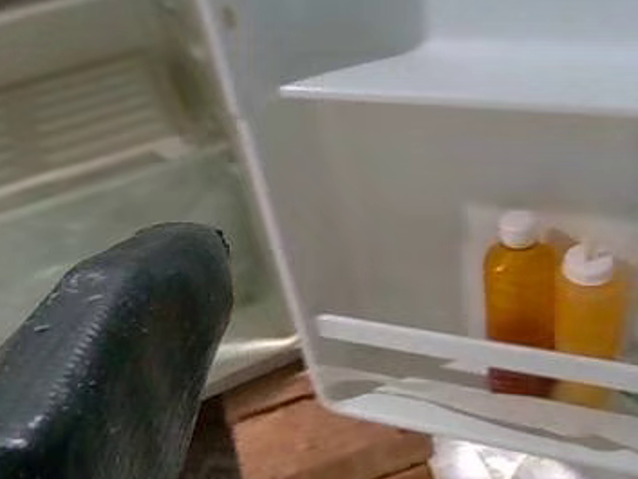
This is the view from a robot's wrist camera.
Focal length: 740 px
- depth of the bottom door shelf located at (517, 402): 65.2 cm.
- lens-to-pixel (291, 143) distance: 55.2 cm.
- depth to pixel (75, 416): 6.4 cm.
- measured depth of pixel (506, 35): 49.1 cm.
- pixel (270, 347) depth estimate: 87.6 cm.
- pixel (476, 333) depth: 67.5 cm.
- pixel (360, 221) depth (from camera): 61.2 cm.
